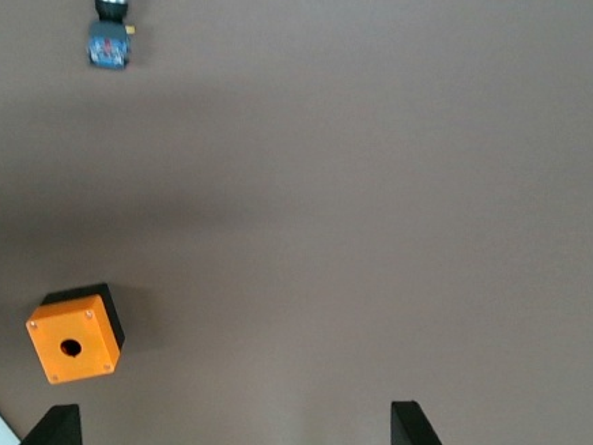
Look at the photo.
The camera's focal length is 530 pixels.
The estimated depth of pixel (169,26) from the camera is 50 centimetres.
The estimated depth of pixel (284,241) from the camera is 59 centimetres.
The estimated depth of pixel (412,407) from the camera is 14 centimetres.
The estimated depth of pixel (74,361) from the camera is 55 centimetres.
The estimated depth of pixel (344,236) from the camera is 60 centimetres.
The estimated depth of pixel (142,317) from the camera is 61 centimetres.
